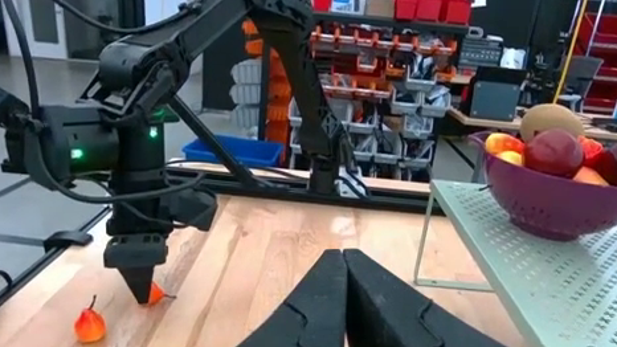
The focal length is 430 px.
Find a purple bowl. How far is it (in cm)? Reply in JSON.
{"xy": [559, 208], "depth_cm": 36.8}
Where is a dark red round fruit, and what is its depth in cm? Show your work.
Location: (554, 155)
Edge pixels: (548, 174), (559, 130)
Span in pixels = √((559 − 548)² + (174 − 130)²) = 45 px
Real span ≈ 4.0 cm
Depth = focal length × real span / span in pixels = 430 × 4.0 / 45 = 38.2 cm
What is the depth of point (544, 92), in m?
3.24
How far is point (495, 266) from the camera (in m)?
0.35
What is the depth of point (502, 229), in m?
0.42
